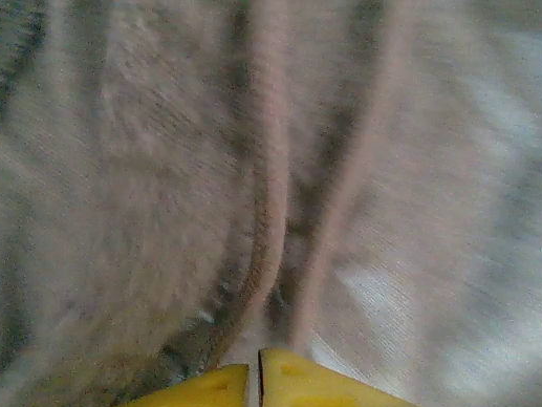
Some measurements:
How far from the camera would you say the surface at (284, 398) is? around 69 mm
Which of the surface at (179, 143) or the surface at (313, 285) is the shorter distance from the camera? the surface at (179, 143)
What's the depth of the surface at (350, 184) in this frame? around 107 mm
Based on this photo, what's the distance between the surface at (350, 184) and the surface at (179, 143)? around 45 mm
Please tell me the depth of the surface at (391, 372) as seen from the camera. around 134 mm
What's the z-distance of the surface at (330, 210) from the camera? around 107 mm
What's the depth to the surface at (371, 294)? around 121 mm
